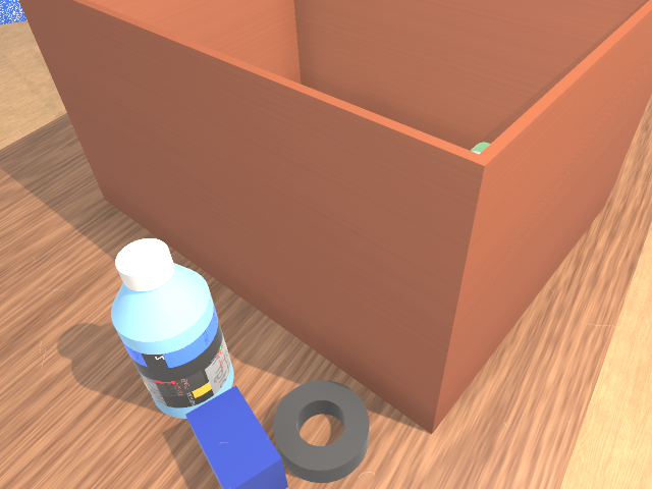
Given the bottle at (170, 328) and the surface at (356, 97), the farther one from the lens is the surface at (356, 97).
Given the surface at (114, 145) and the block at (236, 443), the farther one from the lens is the surface at (114, 145).
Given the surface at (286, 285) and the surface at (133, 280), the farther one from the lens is the surface at (286, 285).
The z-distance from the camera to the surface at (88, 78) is 41.1 centimeters.
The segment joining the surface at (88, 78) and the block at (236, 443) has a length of 29.3 centimeters.
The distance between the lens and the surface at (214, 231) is 41.2 centimeters.
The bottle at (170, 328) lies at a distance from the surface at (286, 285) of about 9.5 centimeters.
